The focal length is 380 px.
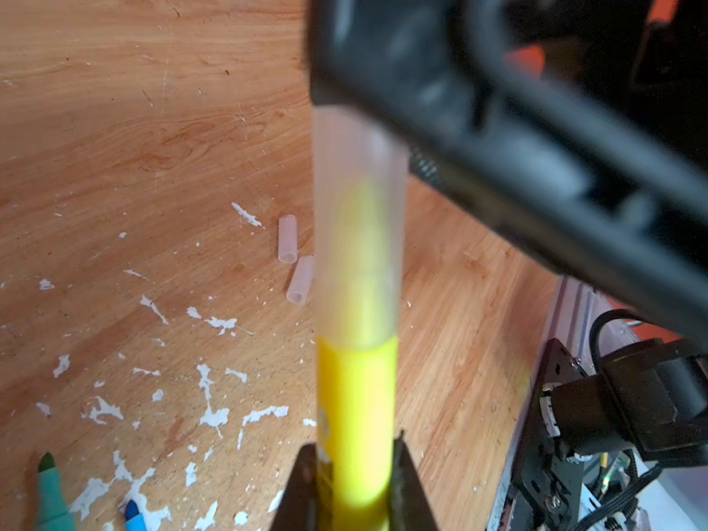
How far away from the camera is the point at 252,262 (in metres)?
0.29

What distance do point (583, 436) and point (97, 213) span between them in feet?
1.44

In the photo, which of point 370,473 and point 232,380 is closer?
point 370,473

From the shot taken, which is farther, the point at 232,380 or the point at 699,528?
the point at 699,528

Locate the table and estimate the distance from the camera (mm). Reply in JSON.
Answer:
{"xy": [24, 91], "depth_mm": 250}

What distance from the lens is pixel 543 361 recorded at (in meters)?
0.45

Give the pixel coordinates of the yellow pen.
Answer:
(357, 401)

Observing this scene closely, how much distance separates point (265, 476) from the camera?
0.23 m

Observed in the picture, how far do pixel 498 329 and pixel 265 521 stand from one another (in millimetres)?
306

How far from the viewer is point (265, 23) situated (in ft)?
1.51

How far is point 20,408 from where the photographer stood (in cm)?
18.2

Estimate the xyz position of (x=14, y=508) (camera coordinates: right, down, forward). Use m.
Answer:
(-0.149, 0.099, 0.169)

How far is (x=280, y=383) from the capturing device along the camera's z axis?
0.26m

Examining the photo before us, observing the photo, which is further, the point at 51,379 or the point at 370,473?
the point at 51,379

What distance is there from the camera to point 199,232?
0.914 feet

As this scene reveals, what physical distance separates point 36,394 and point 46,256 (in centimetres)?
7.3

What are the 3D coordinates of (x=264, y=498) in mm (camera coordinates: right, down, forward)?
(-52, 125, 227)

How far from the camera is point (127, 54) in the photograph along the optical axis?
315 millimetres

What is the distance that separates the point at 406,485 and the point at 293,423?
20.5cm
